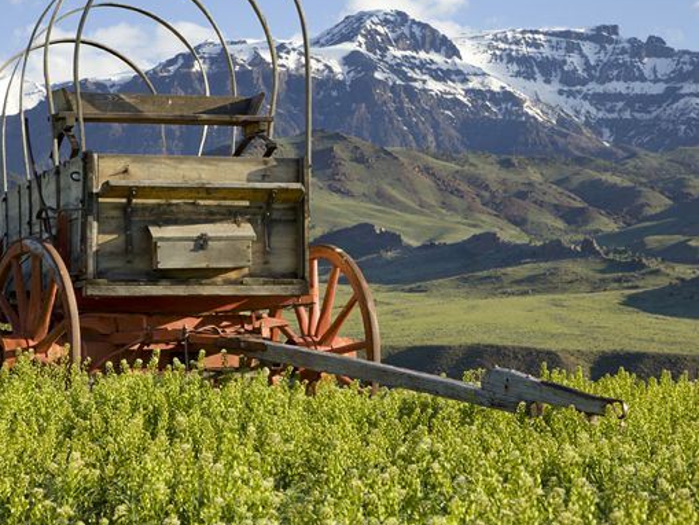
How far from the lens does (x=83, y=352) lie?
11.1 metres

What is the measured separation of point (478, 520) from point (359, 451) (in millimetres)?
1948

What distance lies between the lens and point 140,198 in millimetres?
11142

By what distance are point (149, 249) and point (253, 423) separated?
3.29m

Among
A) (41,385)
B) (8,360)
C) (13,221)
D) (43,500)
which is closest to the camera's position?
(43,500)

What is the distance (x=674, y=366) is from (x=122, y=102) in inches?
2005

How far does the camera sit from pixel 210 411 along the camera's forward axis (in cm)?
879

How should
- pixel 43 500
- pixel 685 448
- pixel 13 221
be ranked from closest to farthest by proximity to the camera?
pixel 43 500, pixel 685 448, pixel 13 221

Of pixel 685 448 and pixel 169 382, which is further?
pixel 169 382

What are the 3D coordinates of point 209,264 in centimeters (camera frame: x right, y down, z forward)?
(-133, 2, 1126)

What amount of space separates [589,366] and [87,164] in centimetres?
5094

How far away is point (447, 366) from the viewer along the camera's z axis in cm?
6319

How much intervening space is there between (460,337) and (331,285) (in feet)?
199

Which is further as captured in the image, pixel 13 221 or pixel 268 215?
pixel 13 221

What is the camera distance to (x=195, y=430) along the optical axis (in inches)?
313

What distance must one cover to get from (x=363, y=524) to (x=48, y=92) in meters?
7.42

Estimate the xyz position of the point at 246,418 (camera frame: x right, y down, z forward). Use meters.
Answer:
(-0.77, 1.16, 8.86)

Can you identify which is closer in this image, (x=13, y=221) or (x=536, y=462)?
(x=536, y=462)

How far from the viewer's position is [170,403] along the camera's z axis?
31.0ft

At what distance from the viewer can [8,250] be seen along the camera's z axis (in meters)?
12.5

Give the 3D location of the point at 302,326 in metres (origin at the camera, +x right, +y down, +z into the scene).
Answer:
(-0.51, 0.69, 12.90)

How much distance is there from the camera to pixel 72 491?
6.46 metres

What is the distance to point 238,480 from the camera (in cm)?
627
